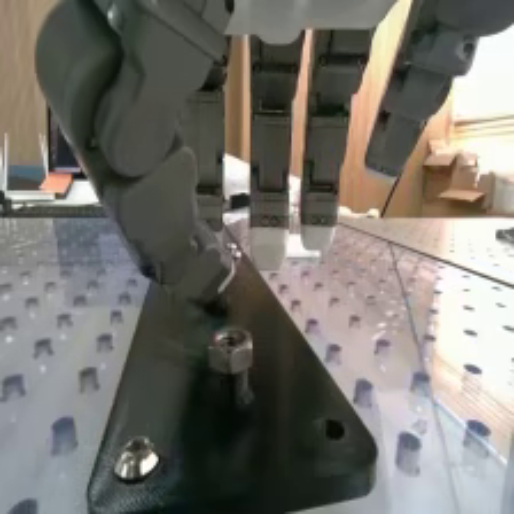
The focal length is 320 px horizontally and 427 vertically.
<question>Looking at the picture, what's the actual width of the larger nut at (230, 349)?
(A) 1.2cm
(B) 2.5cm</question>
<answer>A</answer>
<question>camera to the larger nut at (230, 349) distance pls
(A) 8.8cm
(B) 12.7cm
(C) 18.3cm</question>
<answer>A</answer>
